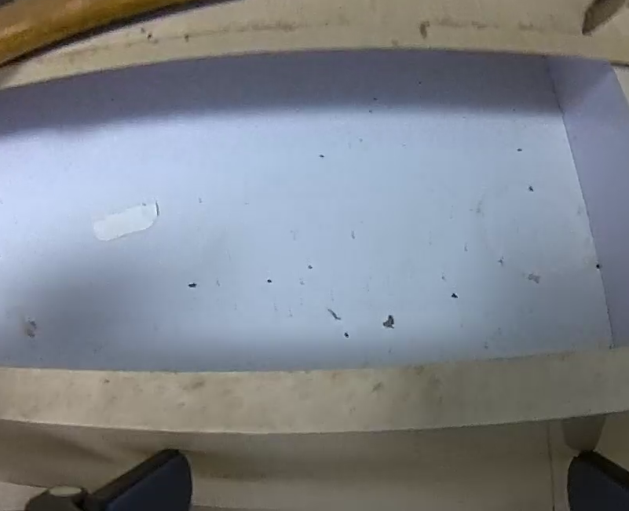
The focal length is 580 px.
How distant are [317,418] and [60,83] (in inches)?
12.32

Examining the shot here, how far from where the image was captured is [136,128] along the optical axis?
0.305 metres

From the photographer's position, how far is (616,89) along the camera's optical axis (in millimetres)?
204

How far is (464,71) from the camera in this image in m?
0.302

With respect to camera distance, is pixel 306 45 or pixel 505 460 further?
pixel 306 45

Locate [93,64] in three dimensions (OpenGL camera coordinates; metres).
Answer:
(-0.092, 0.079, -0.220)

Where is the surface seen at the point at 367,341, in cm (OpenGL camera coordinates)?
(2.1, -3.4, -22.6)

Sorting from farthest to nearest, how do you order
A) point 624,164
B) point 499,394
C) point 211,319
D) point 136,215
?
point 136,215
point 211,319
point 624,164
point 499,394

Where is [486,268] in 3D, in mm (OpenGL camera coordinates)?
(72, -5, -237)

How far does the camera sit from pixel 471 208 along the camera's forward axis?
254mm

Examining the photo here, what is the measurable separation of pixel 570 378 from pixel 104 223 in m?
0.231

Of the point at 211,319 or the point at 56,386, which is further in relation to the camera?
the point at 211,319

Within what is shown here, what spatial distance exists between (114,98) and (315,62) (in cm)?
11.8

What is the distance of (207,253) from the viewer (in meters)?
0.256

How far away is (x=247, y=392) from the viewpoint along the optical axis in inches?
4.55

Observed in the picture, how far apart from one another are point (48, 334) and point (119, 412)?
0.149 m

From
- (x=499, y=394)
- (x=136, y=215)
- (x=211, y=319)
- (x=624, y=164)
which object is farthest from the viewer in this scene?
(x=136, y=215)

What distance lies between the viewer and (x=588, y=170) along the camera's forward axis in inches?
9.49

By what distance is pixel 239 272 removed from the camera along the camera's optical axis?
0.816 ft

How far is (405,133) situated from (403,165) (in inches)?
0.83

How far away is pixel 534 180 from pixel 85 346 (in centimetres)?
21.6

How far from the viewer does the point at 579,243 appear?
23.8 cm

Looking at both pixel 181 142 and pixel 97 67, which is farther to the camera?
pixel 181 142
